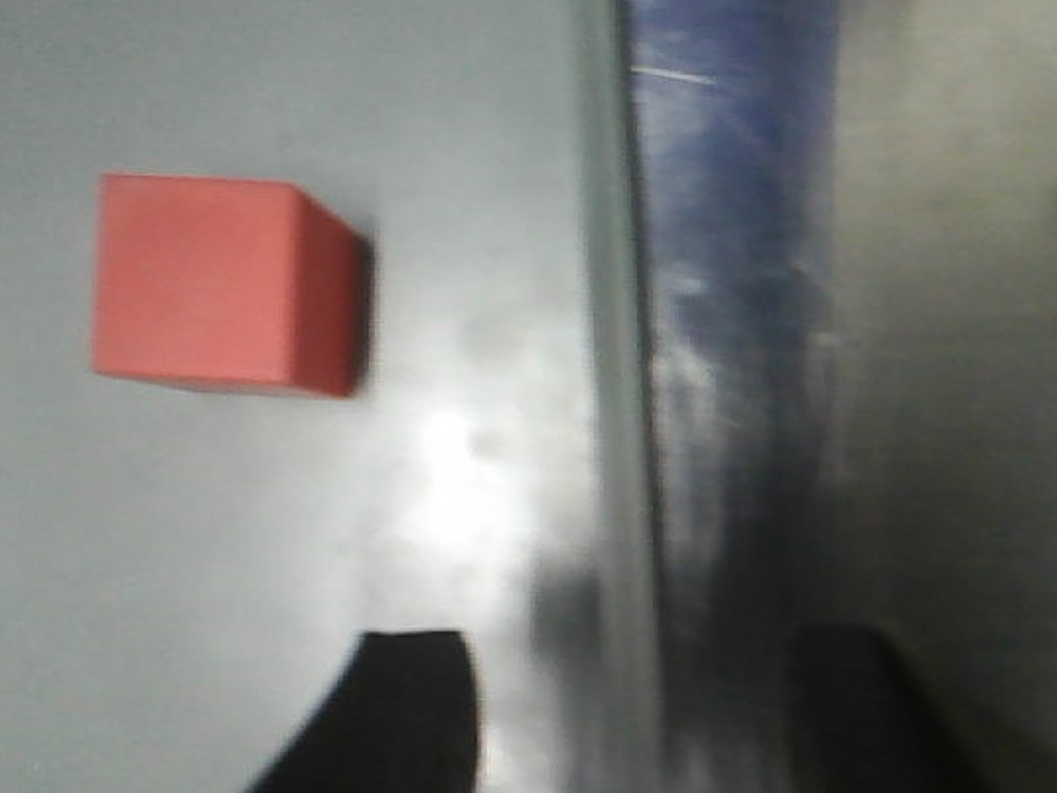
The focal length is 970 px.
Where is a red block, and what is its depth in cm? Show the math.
Pixel: (229, 281)
Endpoints: (98, 278), (362, 291)
Size in pixels = sqrt((362 - 98)^2 + (291 - 278)^2) = 264 px
Physical size ≈ 4.7 cm
Distance = focal length * physical size / size in pixels = 970 * 4.7 / 264 = 17.3 cm
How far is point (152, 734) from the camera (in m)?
0.202
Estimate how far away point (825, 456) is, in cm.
19.8
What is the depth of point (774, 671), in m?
0.197
